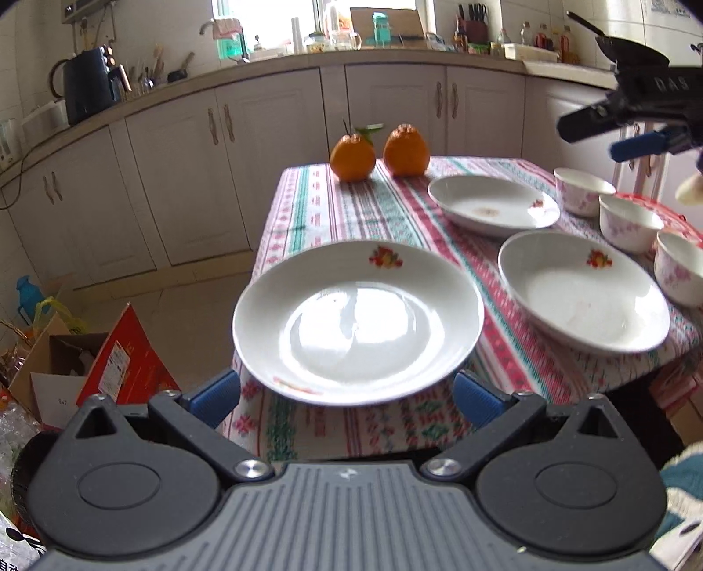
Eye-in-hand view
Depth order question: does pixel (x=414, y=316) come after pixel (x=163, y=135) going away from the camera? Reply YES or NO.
NO
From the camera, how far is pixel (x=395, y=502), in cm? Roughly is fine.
5 centimeters
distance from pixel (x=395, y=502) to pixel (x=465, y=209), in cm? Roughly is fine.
44 centimeters
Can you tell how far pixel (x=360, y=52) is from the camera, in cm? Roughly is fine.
89 centimeters
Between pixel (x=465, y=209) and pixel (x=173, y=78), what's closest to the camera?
pixel (x=465, y=209)
